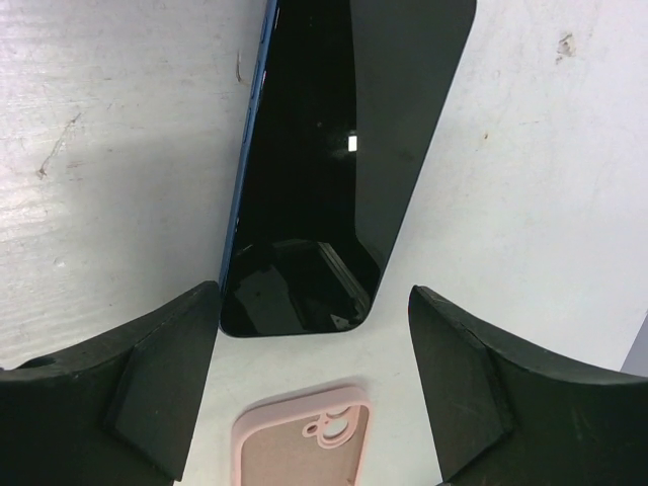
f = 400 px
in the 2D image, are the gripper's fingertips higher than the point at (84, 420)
yes
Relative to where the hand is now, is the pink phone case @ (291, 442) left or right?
left
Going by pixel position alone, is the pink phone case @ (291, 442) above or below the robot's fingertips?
below
